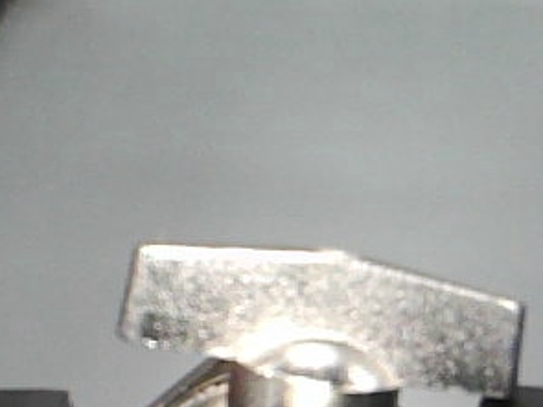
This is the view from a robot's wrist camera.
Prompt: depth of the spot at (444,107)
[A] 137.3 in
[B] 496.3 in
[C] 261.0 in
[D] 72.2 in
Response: D

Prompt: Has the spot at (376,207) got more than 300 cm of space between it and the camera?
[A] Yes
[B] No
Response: B

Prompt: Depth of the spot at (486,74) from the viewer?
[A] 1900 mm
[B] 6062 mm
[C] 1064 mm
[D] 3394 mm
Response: A

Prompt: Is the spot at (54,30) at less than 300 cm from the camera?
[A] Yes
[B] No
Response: A

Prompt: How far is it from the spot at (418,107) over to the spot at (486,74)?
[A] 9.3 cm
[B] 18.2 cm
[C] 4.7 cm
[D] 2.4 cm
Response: B

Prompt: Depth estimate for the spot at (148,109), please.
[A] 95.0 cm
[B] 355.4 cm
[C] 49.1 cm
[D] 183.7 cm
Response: D

